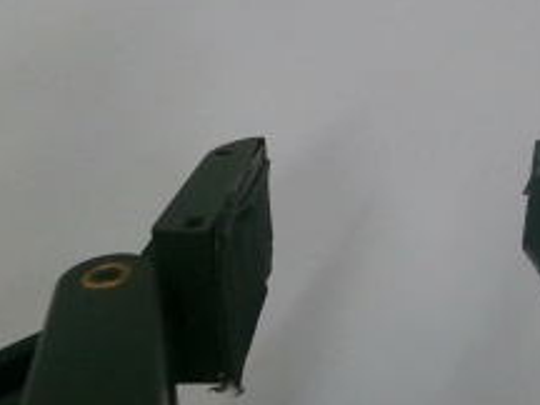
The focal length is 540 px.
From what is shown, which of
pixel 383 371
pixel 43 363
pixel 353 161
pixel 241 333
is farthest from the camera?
pixel 353 161

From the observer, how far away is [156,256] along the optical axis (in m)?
0.083

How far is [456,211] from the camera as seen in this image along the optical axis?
0.573 ft

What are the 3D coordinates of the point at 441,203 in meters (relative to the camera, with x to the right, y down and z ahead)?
(0.057, 0.000, 0.175)

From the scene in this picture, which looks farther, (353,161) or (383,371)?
(353,161)

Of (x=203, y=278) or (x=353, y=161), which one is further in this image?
(x=353, y=161)

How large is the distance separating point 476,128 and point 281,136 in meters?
0.070

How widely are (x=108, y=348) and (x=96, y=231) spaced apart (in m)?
0.107

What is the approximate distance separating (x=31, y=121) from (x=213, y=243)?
0.121 meters

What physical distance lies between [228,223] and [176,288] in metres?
0.012

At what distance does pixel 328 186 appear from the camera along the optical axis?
6.92 inches

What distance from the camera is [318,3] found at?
0.650 feet

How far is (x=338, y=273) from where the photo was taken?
0.167 m

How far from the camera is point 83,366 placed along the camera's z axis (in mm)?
65

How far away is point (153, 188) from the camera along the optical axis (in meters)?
0.174

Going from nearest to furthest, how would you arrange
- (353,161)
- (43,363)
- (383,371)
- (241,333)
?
1. (43,363)
2. (241,333)
3. (383,371)
4. (353,161)

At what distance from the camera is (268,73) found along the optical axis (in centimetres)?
18.8

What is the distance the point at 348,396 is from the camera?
0.156m

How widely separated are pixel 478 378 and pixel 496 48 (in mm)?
121

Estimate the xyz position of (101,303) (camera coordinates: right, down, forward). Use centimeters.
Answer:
(-2.1, 1.3, 7.5)

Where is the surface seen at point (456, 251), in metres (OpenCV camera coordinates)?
(0.061, 0.016, 0.170)

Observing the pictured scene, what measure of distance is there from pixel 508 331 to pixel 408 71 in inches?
3.79

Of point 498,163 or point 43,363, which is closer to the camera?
point 43,363
